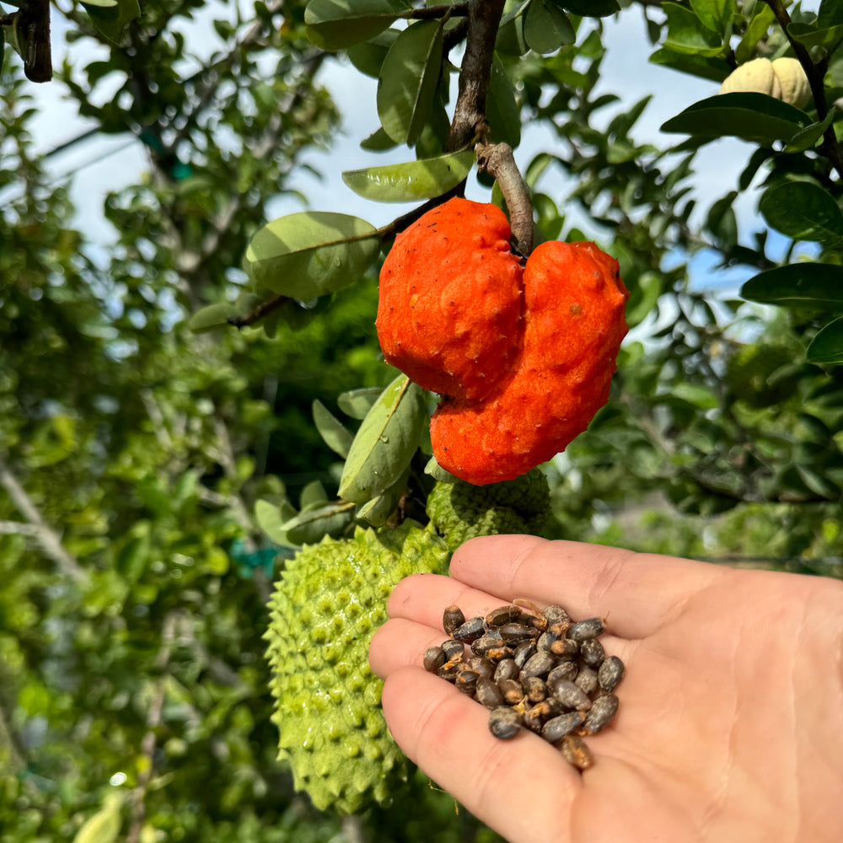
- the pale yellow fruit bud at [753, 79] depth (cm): 36.7
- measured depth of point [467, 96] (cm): 33.4
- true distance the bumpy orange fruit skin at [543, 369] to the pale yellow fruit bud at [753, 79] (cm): 16.8
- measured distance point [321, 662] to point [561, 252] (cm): 20.9
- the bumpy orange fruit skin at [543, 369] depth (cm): 30.4
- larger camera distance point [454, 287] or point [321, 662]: point [321, 662]
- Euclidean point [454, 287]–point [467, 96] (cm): 8.5
